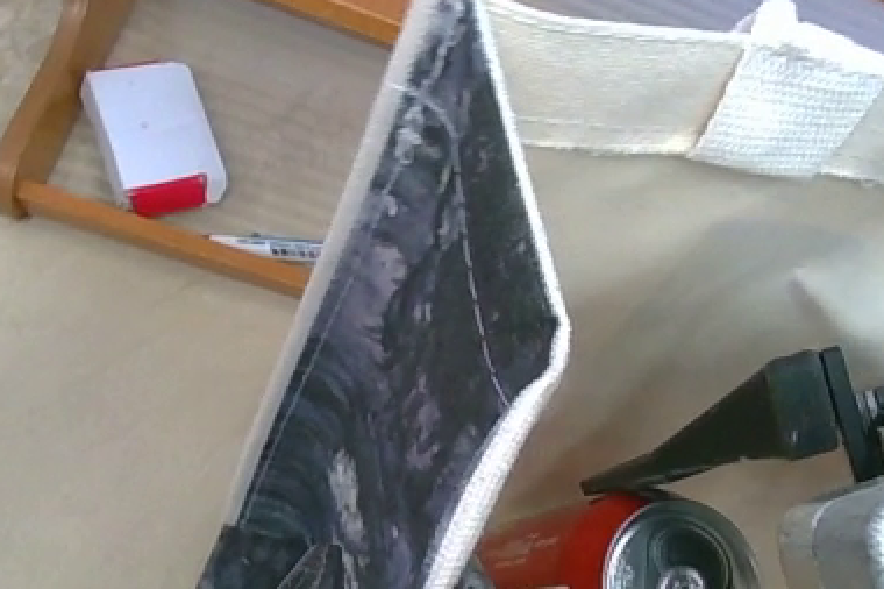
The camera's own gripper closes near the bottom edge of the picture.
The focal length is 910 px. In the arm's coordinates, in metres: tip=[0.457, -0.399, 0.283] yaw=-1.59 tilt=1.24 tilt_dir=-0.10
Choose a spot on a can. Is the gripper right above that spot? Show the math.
Can: at (633, 587)
Spot straight below the gripper: (396, 567)
Gap right in the image ≈ 0.088 m
Gap up in the image ≈ 0.022 m (measured parallel to the ground, though from here the point appears below the landing spot)
Image right, in the arm's axes = (cos(yaw), sin(yaw)) = (cos(-1.59), sin(-1.59)) = (-0.019, -1.000)
Image up, in the arm's axes = (-sin(yaw), cos(yaw)) = (1.000, -0.019)
Move = gap right × image right + gap up × image up = 0.088 × (-0.019, -1.000) + 0.022 × (1.000, -0.019) = (0.020, -0.088) m
Target = tip + move = (0.457, -0.399) + (0.020, -0.088) = (0.477, -0.487) m
Length of the move = √(0.020² + (-0.088)²) = 0.090 m
Lined up (within 0.02 m)? 0.090 ≥ 0.02, so no
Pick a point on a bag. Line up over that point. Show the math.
Bag: at (629, 210)
Spot straight below the gripper: (396, 567)
Gap right in the image ≈ 0.060 m
Gap up in the image ≈ 0.097 m
Image right, in the arm's axes = (cos(yaw), sin(yaw)) = (cos(-1.59), sin(-1.59)) = (-0.019, -1.000)
Image up, in the arm's axes = (-sin(yaw), cos(yaw)) = (1.000, -0.019)
Move = gap right × image right + gap up × image up = 0.060 × (-0.019, -1.000) + 0.097 × (1.000, -0.019) = (0.096, -0.062) m
Target = tip + move = (0.457, -0.399) + (0.096, -0.062) = (0.553, -0.461) m
Length of the move = √(0.096² + (-0.062)²) = 0.114 m
Lined up already (within 0.02 m)? 0.114 ≥ 0.02, so no
